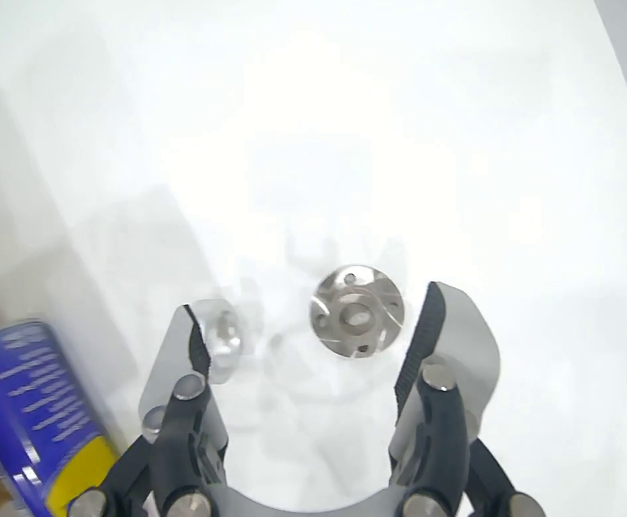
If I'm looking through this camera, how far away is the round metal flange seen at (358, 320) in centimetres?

19.4 centimeters.

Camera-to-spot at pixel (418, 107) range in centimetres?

17.7 centimeters.

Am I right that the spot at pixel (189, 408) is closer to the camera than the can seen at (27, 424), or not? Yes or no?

Yes.

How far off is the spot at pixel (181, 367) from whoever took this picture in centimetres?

9.6 centimeters.

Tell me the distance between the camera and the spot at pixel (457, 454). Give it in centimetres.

6.6 centimeters.

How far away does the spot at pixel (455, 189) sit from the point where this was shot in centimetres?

17.8 centimeters.

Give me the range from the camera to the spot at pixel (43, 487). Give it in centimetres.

18.3 centimeters.

